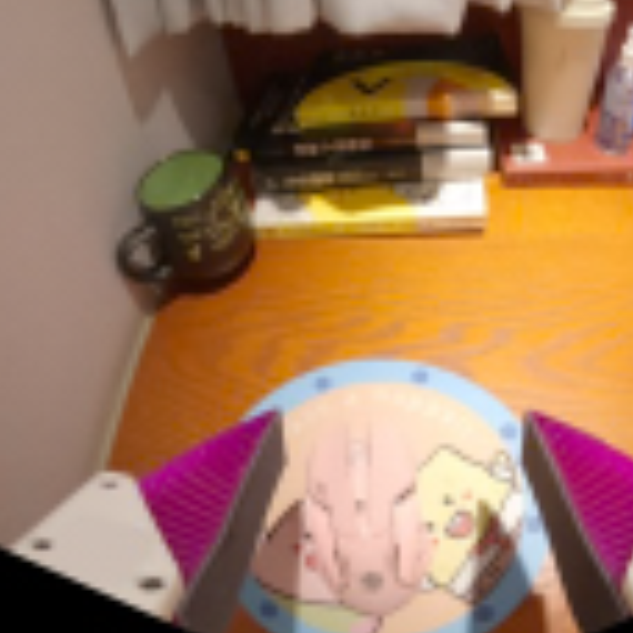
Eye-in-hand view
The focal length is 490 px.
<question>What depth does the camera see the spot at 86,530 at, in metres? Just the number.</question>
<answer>0.090</answer>
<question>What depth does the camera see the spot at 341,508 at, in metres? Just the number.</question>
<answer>0.262</answer>
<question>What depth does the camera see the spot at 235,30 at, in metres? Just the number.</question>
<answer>0.501</answer>
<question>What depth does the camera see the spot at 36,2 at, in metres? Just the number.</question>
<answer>0.230</answer>
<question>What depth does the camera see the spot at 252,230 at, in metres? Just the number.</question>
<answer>0.433</answer>
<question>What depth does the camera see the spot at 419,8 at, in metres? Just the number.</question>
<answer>0.253</answer>
